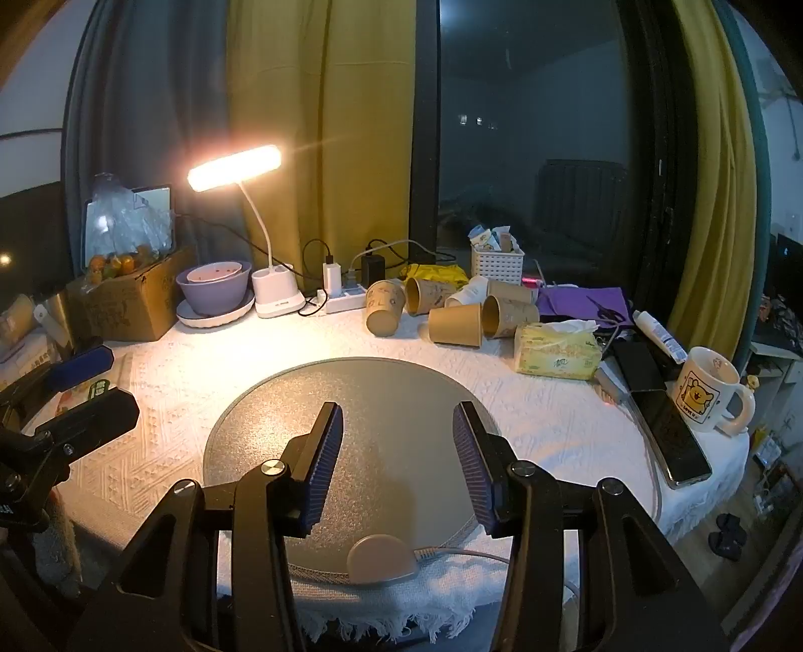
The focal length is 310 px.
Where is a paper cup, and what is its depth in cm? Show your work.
Pixel: (458, 324)
Opposite edges: (428, 325), (481, 325)
Span in the image = 481 - 428 = 53 px
Actual span ≈ 8.1 cm
Depth = focal length · actual span / span in the image = 310 · 8.1 / 53 = 47.4 cm
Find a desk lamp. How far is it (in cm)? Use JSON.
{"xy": [277, 293], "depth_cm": 59.8}
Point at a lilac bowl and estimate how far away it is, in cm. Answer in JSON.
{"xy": [213, 297], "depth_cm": 50.7}
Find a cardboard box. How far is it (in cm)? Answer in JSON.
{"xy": [135, 306], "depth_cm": 41.3}
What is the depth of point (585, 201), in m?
0.805
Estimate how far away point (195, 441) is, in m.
0.280
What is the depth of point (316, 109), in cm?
47.6
